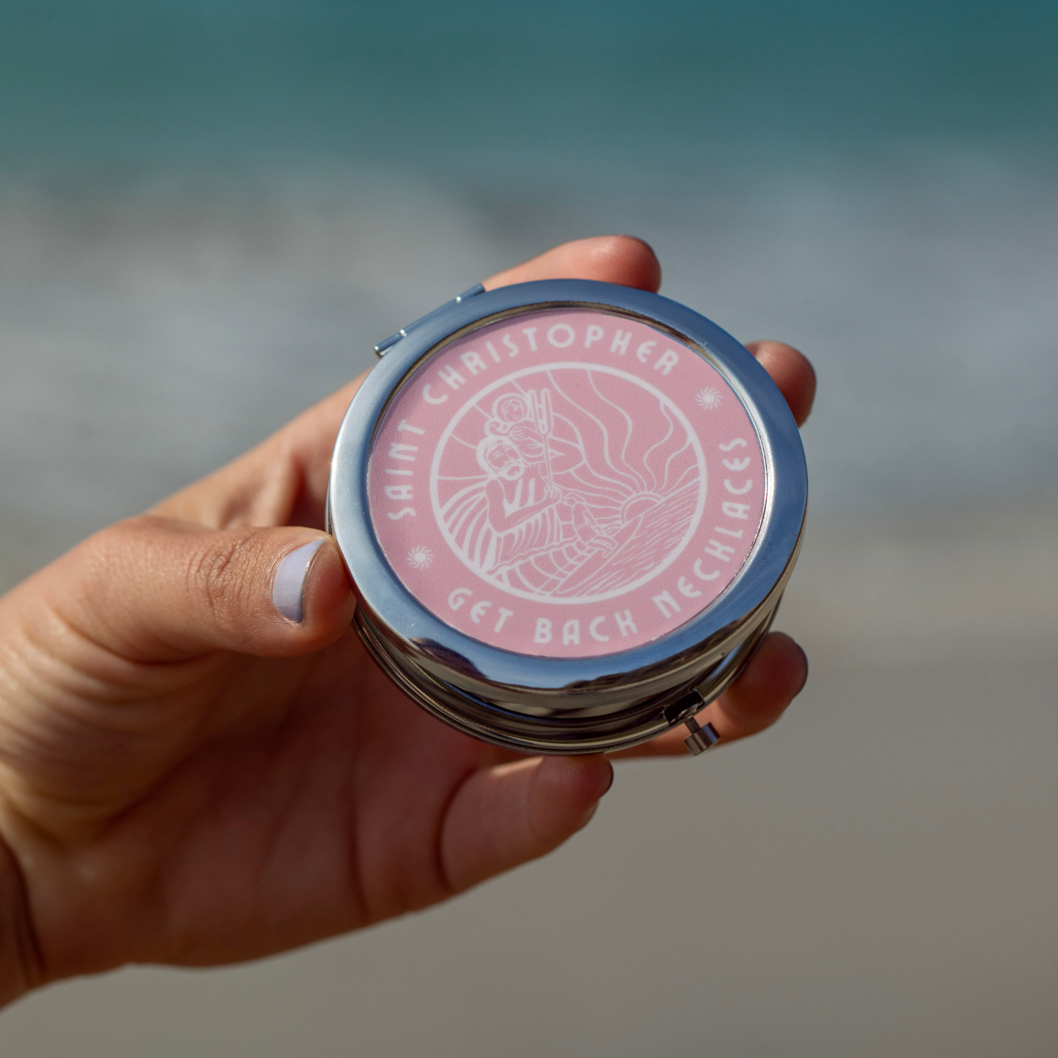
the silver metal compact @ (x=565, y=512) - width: 7 centimetres
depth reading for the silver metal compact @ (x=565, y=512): 19 centimetres
